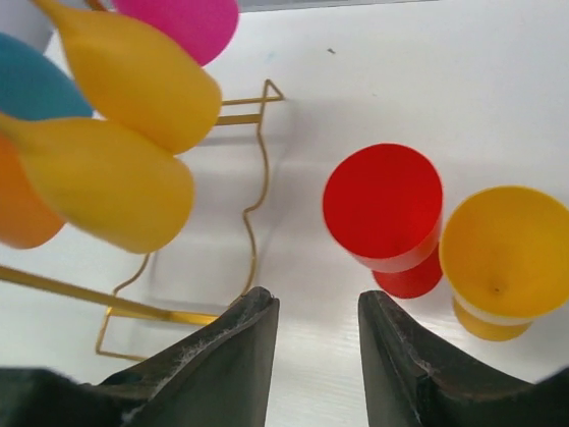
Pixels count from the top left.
Pushing the yellow bowl at (512, 249) rightward: does that bring it nearer the image centre?
Answer:
No.
Suppose the pink bowl at (196, 20) gets flicked horizontally so it crosses the whole picture before leaving. Does it go right or left?
Answer:
Right.
